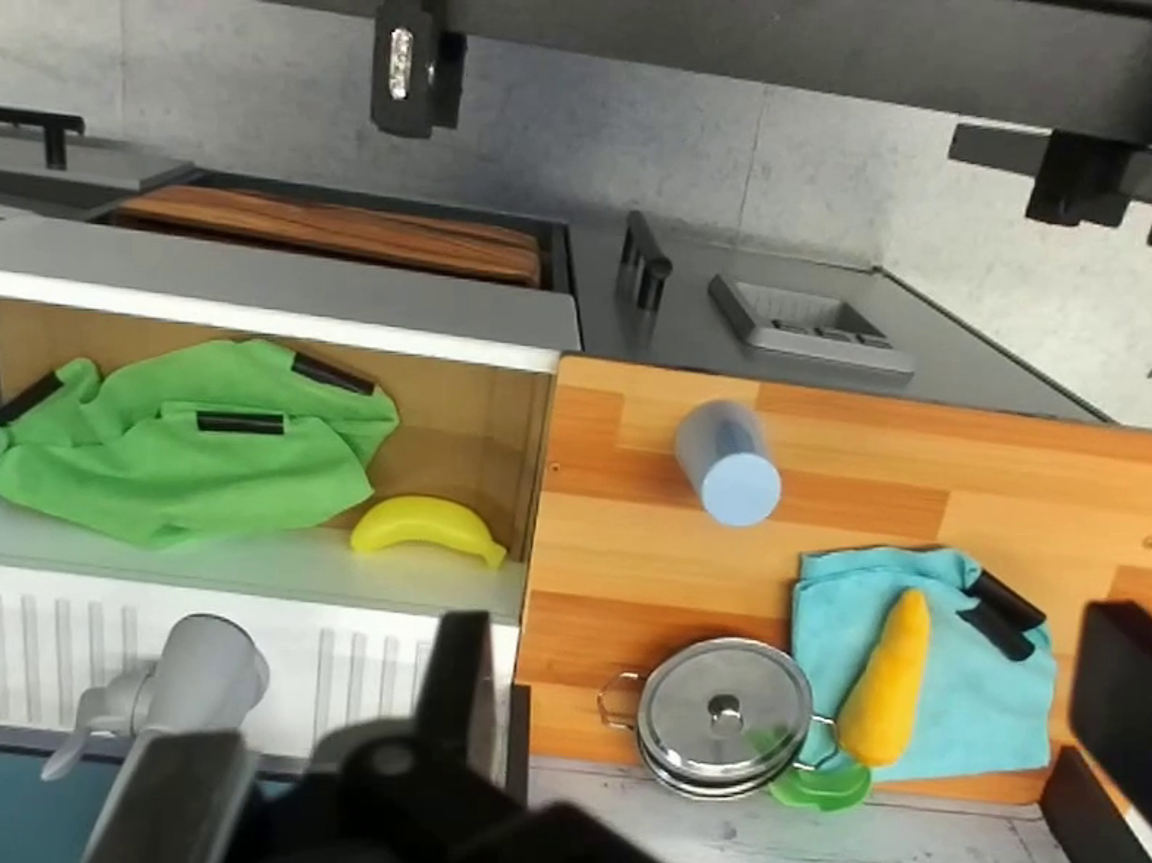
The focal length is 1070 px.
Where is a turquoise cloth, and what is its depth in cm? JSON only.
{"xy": [966, 704], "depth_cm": 62.3}
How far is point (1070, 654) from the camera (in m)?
0.63
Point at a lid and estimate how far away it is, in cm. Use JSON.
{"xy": [714, 689], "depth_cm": 61.8}
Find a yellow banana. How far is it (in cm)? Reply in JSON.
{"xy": [422, 523], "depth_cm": 66.6}
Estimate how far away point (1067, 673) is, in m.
0.63
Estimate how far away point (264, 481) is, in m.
0.63
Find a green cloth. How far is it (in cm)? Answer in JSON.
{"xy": [153, 462], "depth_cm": 64.3}
